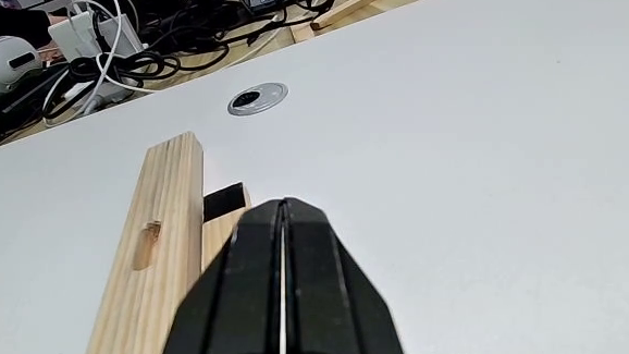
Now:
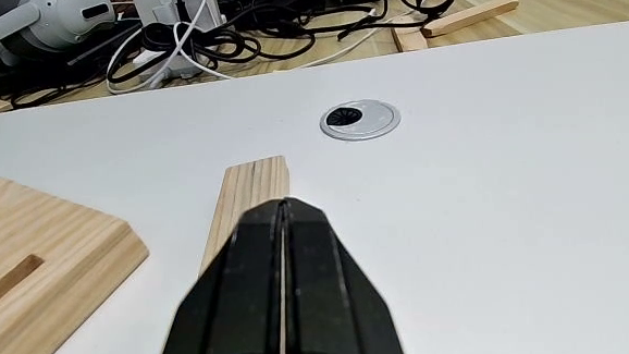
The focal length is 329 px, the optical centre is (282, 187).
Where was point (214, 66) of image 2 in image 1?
[140, 85]
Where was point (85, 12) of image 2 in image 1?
[12, 62]
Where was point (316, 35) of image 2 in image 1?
[229, 45]
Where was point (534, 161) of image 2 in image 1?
[376, 97]
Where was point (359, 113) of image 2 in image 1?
[257, 94]
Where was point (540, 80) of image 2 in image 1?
[389, 42]
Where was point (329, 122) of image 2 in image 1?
[234, 105]
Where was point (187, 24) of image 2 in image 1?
[108, 53]
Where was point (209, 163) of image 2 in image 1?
[139, 157]
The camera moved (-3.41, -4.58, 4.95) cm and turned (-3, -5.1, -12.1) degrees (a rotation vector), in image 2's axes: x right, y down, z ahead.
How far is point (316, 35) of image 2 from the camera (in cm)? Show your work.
In image 1: (229, 45)
Lens distortion: small
With the camera's turn undone = (229, 45) rotated by (3, 5.1, 12.1) degrees = (291, 20)
Parallax in x = 291 - 316 = -25 px
Pixels from centre = 291 - 282 = 9 px
Depth = (focal length * move right - pixels from centre * move ahead) / parallax = (329 * (-3.41) - 9 * 4.95) / (-25) = (-1121.89 - 44.55) / (-25) = -1166.44 / (-25) = 46.7 cm
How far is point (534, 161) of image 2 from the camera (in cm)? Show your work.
In image 1: (376, 97)
Lens distortion: small
With the camera's turn undone = (376, 97) rotated by (3, 5.1, 12.1) degrees = (430, 101)
Parallax in x = 430 - 534 = -104 px
Pixels from centre = 430 - 282 = 148 px
Depth = (focal length * move right - pixels from centre * move ahead) / parallax = (329 * (-3.41) - 148 * 4.95) / (-104) = (-1121.89 - 732.6) / (-104) = -1854.49 / (-104) = 17.8 cm
